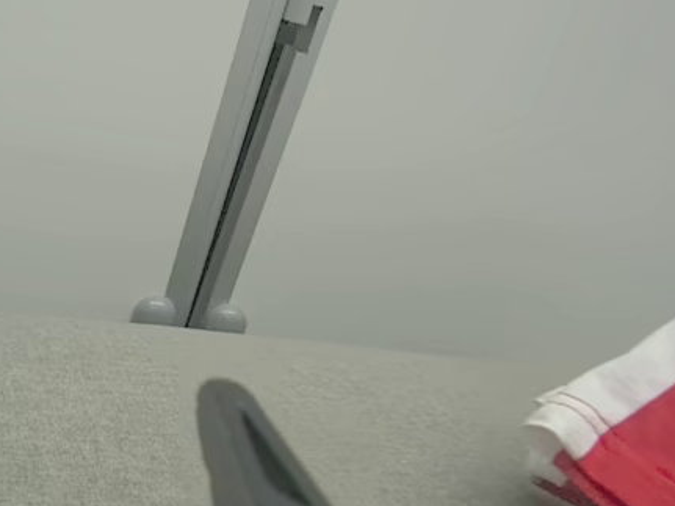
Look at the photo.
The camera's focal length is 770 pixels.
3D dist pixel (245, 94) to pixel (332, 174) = 110 mm
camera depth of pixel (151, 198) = 645 mm
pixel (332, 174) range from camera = 708 mm
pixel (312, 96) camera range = 669 mm
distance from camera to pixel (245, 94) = 646 mm
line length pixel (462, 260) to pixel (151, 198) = 313 mm
